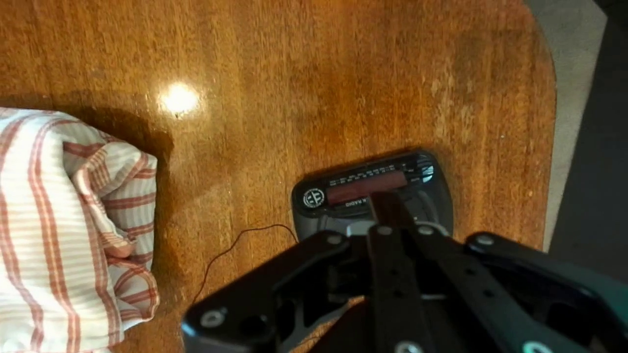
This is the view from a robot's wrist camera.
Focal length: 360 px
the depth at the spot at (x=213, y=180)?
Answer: About 0.335 m.
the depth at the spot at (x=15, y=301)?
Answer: About 0.277 m.
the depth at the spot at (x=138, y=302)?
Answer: About 0.332 m.
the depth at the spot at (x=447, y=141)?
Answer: About 0.324 m.
